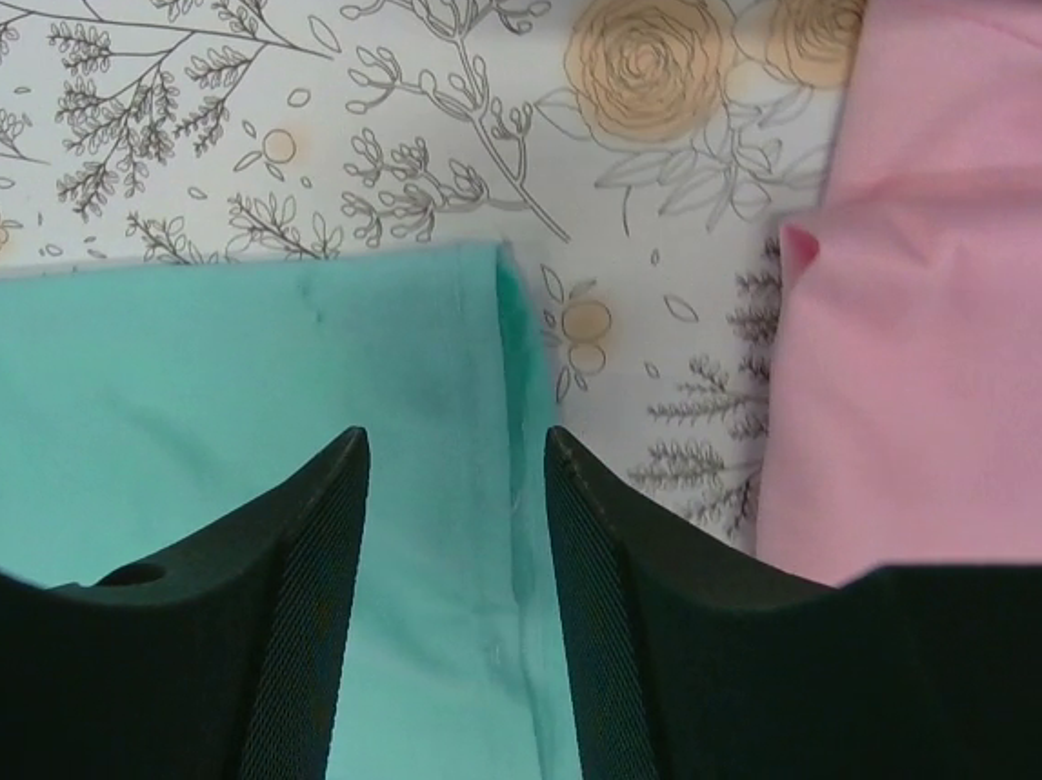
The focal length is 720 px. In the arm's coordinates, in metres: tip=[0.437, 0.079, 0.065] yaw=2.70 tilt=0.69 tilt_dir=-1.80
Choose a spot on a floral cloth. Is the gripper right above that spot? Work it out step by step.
Floral cloth: pixel (595, 88)
Spot straight below the gripper: (486, 387)
Error right in the image ≈ 0.027 m
Error up in the image ≈ 0.077 m
Image right, in the arm's axes = (cos(yaw), sin(yaw)) = (cos(2.70), sin(2.70)) = (-0.904, 0.427)
Image up, in the arm's axes = (-sin(yaw), cos(yaw)) = (-0.427, -0.904)
Move = error right × image right + error up × image up = 0.027 × (-0.904, 0.427) + 0.077 × (-0.427, -0.904) = (-0.057, -0.058) m
New position = tip + move = (0.437, 0.079) + (-0.057, -0.058) = (0.380, 0.021) m
Length of the move = √((-0.057)² + (-0.058)²) = 0.081 m
Lined up (within 0.02 m)? 0.081 ≥ 0.02, so no
